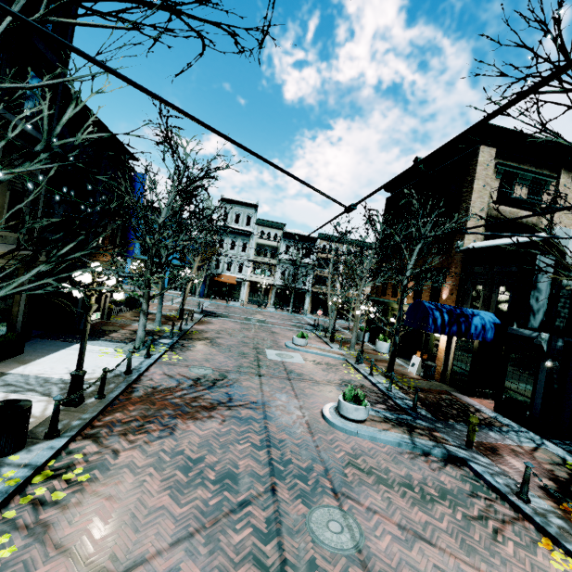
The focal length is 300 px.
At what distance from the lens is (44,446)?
6.00 meters

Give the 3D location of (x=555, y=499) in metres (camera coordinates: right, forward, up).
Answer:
(6.51, 7.13, -5.15)

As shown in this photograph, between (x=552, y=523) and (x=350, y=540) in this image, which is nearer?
(x=350, y=540)

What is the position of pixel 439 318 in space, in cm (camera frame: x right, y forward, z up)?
(638, 1224, -135)

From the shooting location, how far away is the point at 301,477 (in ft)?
21.5

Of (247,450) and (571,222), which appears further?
(571,222)

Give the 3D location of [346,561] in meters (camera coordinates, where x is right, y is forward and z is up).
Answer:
(0.95, 4.71, -4.35)

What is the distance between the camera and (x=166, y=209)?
12.9 meters

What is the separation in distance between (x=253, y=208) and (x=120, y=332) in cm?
2974

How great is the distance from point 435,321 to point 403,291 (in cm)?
288

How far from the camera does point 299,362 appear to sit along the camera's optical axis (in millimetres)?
16113

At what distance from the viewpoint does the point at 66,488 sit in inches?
207

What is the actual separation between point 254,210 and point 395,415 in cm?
3593

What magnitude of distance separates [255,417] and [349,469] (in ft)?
10.1

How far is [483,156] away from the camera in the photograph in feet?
51.6

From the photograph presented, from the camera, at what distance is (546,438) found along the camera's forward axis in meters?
10.7

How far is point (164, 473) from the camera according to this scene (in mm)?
6004

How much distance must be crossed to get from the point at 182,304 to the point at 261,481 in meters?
17.4

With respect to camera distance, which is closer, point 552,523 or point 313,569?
point 313,569

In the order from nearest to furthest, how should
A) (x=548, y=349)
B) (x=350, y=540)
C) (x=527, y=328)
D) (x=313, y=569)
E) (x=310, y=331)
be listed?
(x=313, y=569)
(x=350, y=540)
(x=548, y=349)
(x=527, y=328)
(x=310, y=331)

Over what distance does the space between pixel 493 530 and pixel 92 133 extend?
18776 millimetres

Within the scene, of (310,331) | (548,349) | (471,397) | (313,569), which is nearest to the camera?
(313,569)

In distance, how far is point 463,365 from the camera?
15.1 metres
